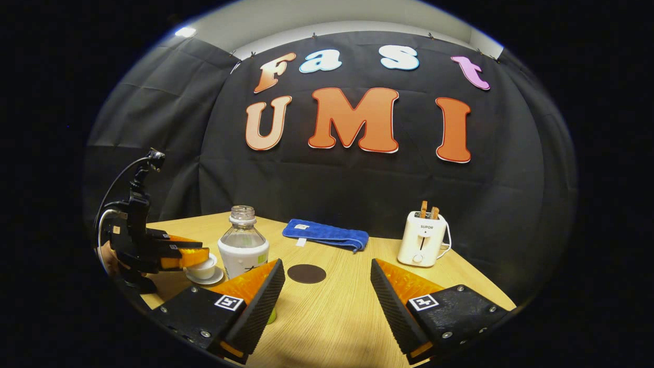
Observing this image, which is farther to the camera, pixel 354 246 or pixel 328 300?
pixel 354 246

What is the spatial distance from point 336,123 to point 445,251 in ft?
2.288

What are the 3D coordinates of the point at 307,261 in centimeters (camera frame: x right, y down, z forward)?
(-5.6, 24.9, 42.4)

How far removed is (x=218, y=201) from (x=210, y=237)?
49.0cm

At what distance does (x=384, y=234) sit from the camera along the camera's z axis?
1.976 feet

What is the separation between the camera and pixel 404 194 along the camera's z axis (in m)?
0.563

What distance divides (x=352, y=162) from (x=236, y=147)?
621 mm

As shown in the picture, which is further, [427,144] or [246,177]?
[246,177]

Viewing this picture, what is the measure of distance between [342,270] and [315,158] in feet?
1.543

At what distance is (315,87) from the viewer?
0.643 metres

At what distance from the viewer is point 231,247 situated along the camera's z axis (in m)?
0.159

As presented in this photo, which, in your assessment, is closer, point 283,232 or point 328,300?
point 328,300

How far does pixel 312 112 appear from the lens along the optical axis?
65.0 cm

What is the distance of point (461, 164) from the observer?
472 millimetres

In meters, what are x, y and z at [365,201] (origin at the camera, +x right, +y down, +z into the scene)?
(0.145, 0.073, 0.611)

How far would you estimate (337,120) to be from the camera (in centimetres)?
61.6

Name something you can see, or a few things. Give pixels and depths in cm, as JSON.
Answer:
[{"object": "teacup", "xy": [203, 269], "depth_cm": 20.8}]

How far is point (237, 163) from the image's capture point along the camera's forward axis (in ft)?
2.614
